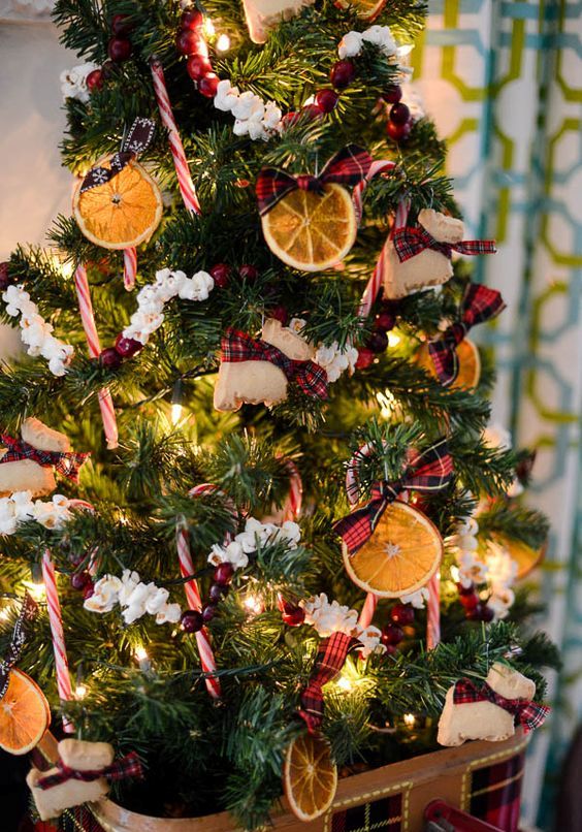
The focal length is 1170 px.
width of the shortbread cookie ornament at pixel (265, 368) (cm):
6.7
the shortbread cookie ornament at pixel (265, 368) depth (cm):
77.7
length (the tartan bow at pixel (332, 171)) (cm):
7.8
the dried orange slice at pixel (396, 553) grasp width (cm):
6.6
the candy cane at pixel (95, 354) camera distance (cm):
83.6
